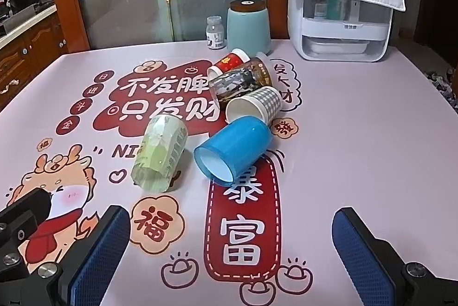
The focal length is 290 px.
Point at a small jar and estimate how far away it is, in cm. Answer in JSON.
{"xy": [214, 30], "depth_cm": 73.2}
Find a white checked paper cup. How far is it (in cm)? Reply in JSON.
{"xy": [263, 103], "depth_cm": 44.7}
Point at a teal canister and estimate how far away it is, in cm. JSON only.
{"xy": [248, 22], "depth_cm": 64.0}
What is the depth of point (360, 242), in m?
0.093
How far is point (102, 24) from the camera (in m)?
0.840
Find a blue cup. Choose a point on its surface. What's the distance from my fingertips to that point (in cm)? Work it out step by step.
Where the fingertips would meet: pixel (233, 215), depth ≈ 12.9 cm
Blue cup: pixel (237, 145), depth ≈ 38.3 cm
Ahead = object depth - fingertip depth = 38.3 - 12.9 = 25.4 cm
Right of the fingertips ≈ 0.7 cm
Down from the fingertips ≈ -2.4 cm
Straight-line distance = sqrt(ahead^2 + right^2 + down^2) = sqrt(25.4^2 + 0.7^2 + (-2.4)^2) = 25.5 cm
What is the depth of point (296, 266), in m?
0.302
